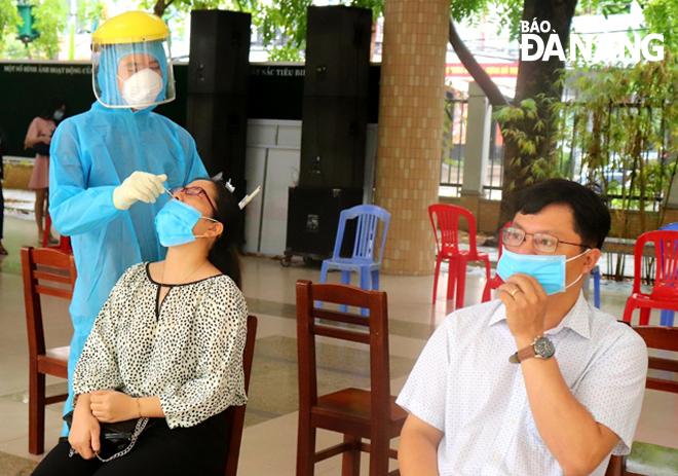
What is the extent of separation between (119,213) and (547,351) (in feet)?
4.48

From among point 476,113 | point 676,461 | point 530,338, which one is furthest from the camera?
point 476,113

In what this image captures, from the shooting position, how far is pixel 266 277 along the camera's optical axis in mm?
8070

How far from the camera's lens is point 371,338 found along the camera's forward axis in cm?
251

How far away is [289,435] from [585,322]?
7.23ft

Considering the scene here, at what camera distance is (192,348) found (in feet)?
7.43

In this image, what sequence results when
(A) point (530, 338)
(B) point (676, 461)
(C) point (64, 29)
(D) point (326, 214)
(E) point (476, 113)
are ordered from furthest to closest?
(C) point (64, 29) → (E) point (476, 113) → (D) point (326, 214) → (B) point (676, 461) → (A) point (530, 338)

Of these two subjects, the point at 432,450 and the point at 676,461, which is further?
the point at 676,461

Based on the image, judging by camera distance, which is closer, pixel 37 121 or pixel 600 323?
pixel 600 323

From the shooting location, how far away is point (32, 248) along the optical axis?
3285 mm

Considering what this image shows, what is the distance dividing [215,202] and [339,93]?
619 centimetres

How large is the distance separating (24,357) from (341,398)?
8.49 ft

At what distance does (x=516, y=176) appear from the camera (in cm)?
982

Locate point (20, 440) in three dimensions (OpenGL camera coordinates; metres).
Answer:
(-1.26, -0.80, -3.46)

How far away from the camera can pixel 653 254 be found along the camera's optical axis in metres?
8.38

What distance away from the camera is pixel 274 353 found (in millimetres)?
5117

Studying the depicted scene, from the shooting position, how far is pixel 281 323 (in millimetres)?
5973

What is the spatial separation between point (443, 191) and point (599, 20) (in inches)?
228

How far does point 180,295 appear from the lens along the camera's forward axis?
90.7 inches

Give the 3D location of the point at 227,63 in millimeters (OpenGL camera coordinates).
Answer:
(-1169, 1832, -9156)

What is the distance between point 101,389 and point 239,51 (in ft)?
24.3

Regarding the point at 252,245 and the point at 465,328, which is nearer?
the point at 465,328

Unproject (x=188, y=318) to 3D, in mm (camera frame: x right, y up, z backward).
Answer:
(-390, -207, -2260)
